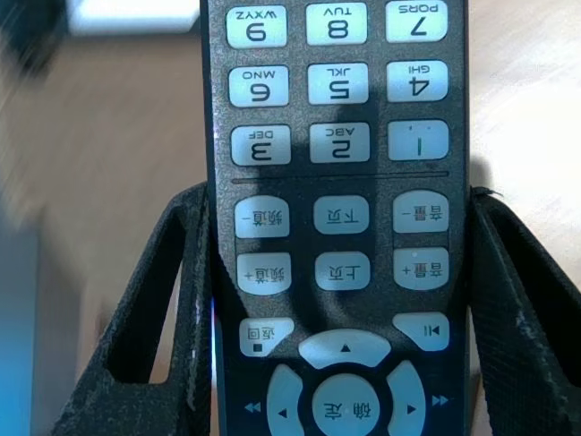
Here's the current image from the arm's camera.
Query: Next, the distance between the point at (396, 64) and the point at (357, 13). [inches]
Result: Looks like 0.4in.
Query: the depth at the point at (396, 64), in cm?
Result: Looks like 10.5cm.
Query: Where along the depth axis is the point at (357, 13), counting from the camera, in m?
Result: Roughly 0.103m from the viewpoint.
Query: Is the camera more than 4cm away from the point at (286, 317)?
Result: yes
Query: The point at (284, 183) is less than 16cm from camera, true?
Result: yes
